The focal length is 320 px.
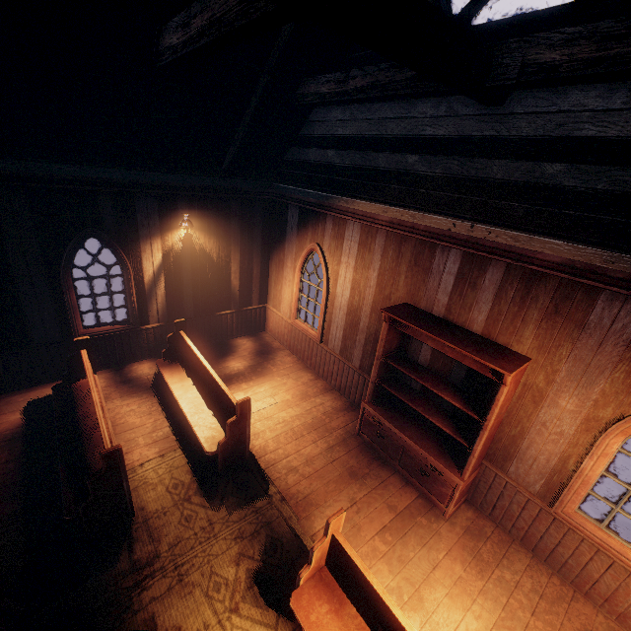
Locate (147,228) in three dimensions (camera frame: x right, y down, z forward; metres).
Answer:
(-3.44, -1.78, 6.45)

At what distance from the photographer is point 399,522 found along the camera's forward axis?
15.2 ft

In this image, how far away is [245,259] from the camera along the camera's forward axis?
8.12 m

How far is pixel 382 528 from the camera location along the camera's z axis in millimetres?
4523

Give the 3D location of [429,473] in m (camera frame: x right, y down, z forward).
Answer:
(1.77, 2.46, 4.90)

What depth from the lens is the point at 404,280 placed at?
5328 millimetres

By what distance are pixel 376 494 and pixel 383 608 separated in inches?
84.9

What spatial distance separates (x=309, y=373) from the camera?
25.5ft

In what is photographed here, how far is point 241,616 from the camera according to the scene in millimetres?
3445

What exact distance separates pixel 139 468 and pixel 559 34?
24.0 ft

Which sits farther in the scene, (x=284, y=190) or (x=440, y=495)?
(x=284, y=190)

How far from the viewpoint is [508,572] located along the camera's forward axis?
4.20 metres

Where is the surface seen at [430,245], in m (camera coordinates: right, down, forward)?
(1.76, -1.08, 4.85)

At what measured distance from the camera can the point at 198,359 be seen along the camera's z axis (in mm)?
5965

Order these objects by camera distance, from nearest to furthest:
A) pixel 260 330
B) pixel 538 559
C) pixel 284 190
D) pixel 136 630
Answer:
pixel 136 630 < pixel 538 559 < pixel 284 190 < pixel 260 330

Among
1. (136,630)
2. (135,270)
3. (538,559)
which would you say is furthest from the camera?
(135,270)

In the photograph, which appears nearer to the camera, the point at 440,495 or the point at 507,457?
the point at 507,457

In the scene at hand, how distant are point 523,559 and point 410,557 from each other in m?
1.61

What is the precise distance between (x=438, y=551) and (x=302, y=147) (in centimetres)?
756

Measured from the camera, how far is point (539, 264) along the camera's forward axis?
12.3 ft

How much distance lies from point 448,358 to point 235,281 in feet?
18.1

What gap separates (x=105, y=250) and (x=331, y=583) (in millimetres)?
12921

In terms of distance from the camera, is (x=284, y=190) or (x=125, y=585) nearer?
(x=125, y=585)
